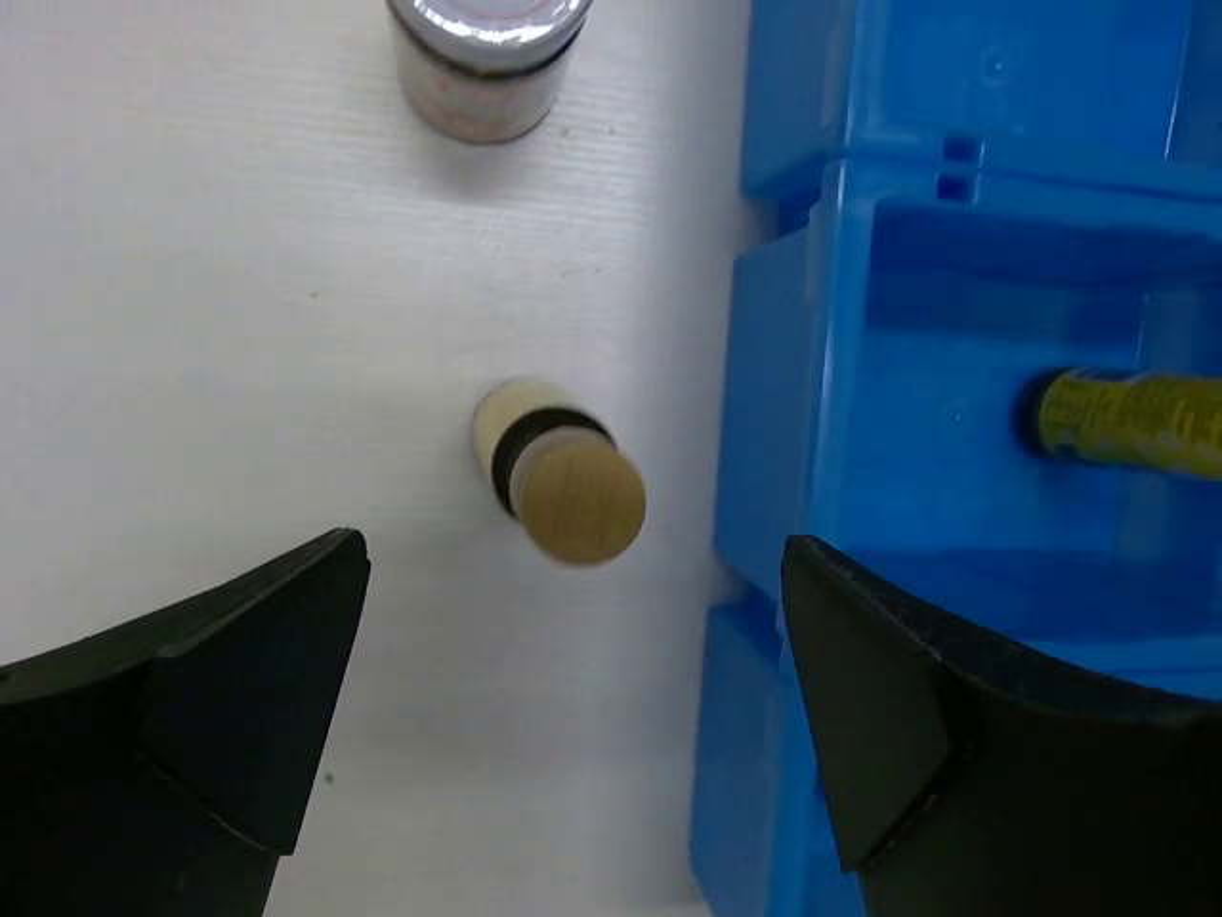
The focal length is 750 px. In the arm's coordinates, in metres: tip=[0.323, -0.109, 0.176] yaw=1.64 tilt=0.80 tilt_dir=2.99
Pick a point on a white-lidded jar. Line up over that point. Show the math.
White-lidded jar: pixel (482, 62)
Going straight down, the gripper lands at: (558, 536)
Offset right in the image ~ -0.012 m
Offset up in the image ~ 0.122 m
Image right, in the arm's axes = (cos(yaw), sin(yaw)) = (cos(1.64), sin(1.64)) = (-0.069, 0.998)
Image up, in the arm's axes = (-sin(yaw), cos(yaw)) = (-0.998, -0.069)
Move = offset right * image right + offset up * image up = -0.012 * (-0.069, 0.998) + 0.122 * (-0.998, -0.069) = (-0.121, -0.020) m
Goal = tip + move = (0.323, -0.109) + (-0.121, -0.020) = (0.202, -0.129) m
Length of the move = sqrt((-0.121)**2 + (-0.020)**2) = 0.123 m
Lined up before moving (within 0.02 m)? 0.123 >= 0.02, so no
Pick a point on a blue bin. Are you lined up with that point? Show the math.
Blue bin: pixel (1096, 94)
Going straight down, the gripper lands at: (558, 536)
Offset right in the image ~ 0.267 m
Offset up in the image ~ 0.162 m
Image right, in the arm's axes = (cos(yaw), sin(yaw)) = (cos(1.64), sin(1.64)) = (-0.069, 0.998)
Image up, in the arm's axes = (-sin(yaw), cos(yaw)) = (-0.998, -0.069)
Move = offset right * image right + offset up * image up = 0.267 * (-0.069, 0.998) + 0.162 * (-0.998, -0.069) = (-0.180, 0.255) m
Goal = tip + move = (0.323, -0.109) + (-0.180, 0.255) = (0.143, 0.146) m
Length of the move = sqrt((-0.180)**2 + 0.255**2) = 0.312 m
Lined up (within 0.02 m)? 0.312 >= 0.02, so no
